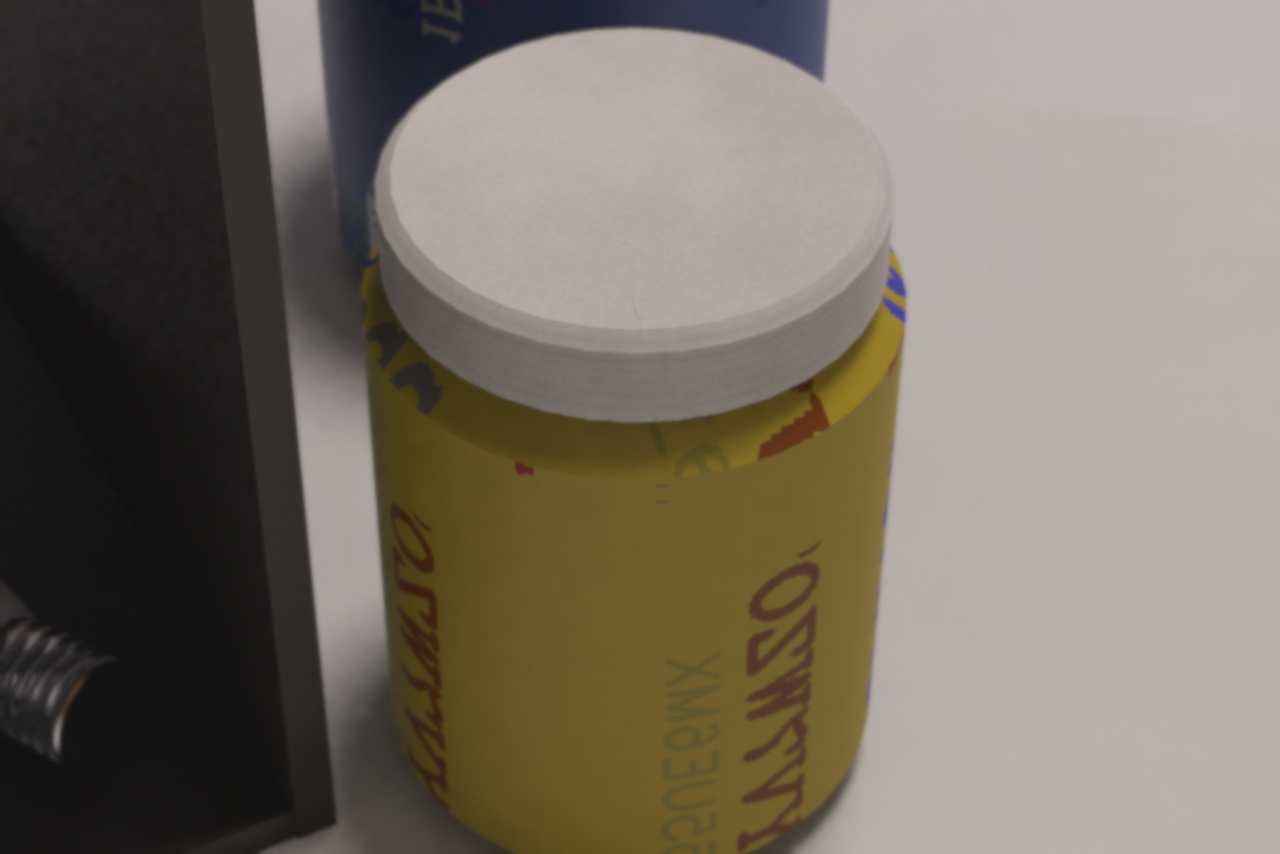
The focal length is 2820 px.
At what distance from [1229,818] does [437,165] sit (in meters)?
0.155

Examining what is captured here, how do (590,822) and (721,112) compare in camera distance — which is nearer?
(721,112)

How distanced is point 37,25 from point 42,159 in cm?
3.2

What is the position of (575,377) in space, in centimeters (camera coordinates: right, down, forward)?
(-0.8, -0.6, 33.8)

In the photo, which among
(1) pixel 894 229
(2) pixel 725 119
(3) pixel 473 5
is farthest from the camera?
(1) pixel 894 229

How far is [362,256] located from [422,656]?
121mm

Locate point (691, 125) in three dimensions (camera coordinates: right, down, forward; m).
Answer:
(0.007, -0.039, 0.364)

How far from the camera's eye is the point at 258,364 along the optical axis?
347 millimetres

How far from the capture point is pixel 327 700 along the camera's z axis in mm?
428

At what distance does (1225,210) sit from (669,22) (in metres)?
0.134

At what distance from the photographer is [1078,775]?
0.419 metres

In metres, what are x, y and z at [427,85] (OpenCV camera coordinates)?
(-0.034, -0.054, 0.449)

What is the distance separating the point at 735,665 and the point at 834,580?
0.017m

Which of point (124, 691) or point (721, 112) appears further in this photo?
point (124, 691)

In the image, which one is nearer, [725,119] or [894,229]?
[725,119]

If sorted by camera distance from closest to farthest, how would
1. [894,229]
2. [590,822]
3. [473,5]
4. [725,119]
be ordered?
[725,119]
[590,822]
[473,5]
[894,229]

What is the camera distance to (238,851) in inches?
15.93

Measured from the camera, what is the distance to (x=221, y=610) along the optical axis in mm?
406

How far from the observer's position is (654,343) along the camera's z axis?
0.334m

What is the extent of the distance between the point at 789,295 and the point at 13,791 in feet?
0.476

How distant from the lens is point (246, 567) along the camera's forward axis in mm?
381

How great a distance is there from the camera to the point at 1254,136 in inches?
21.05

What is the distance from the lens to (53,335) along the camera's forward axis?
457mm
